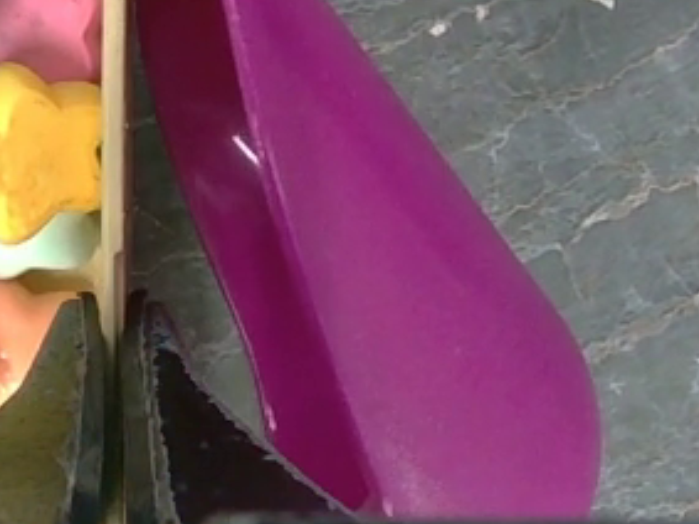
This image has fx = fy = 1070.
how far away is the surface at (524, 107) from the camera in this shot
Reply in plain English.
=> The estimated depth of the surface at (524, 107) from the camera is 18.2 centimetres.
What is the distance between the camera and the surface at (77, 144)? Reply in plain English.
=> From the look of it, the surface at (77, 144) is 12.8 centimetres from the camera.
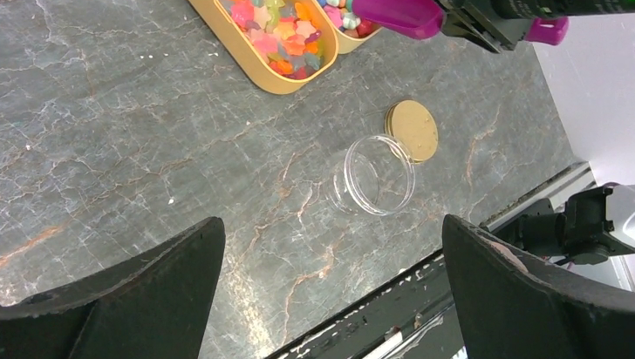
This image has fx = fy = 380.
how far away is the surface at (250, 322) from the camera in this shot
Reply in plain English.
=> The estimated depth of the surface at (250, 322) from the camera is 34.1 centimetres.
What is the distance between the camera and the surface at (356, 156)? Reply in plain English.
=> From the look of it, the surface at (356, 156) is 43.8 centimetres from the camera.
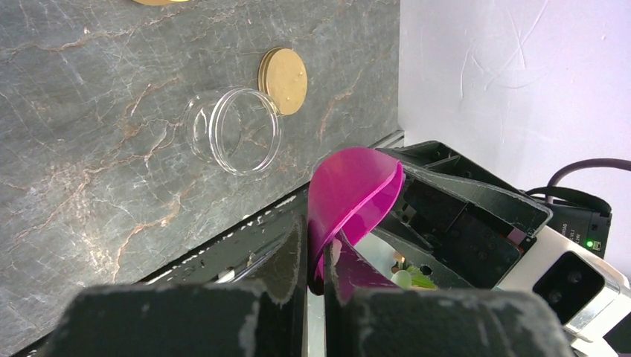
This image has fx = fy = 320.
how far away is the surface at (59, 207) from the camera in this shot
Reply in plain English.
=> The estimated depth of the surface at (59, 207) from the camera is 23.5 centimetres.
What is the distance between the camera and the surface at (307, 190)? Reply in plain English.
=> From the look of it, the surface at (307, 190) is 50.3 centimetres from the camera.
